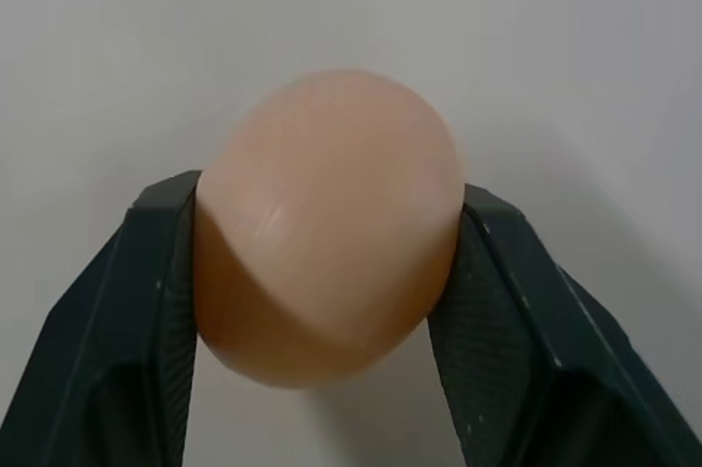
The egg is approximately 36 mm in width.
